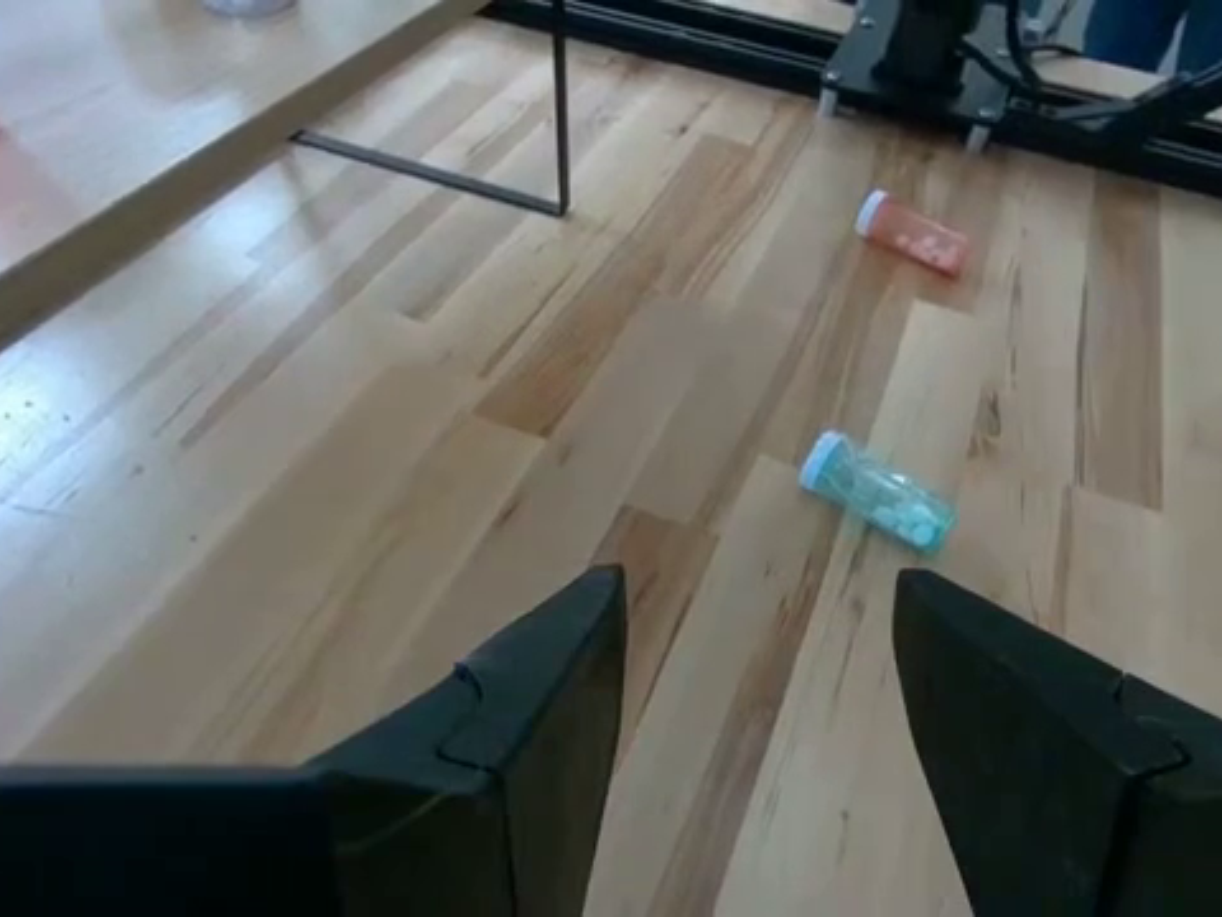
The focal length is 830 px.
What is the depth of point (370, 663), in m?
0.290
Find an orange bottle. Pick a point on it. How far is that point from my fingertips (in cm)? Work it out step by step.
Where the fingertips would meet: at (777, 609), depth ≈ 11.0 cm
Orange bottle: at (889, 225), depth ≈ 47.0 cm
Forward = object depth − fingertip depth = 47.0 − 11.0 = 36.0 cm
Right of the fingertips ≈ 9.8 cm
Down from the fingertips ≈ -15.6 cm
Distance = √(forward² + right² + down²) = √(36.0² + 9.8² + (-15.6)²) = 40.4 cm
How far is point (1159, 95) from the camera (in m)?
0.516
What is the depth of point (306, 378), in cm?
37.4
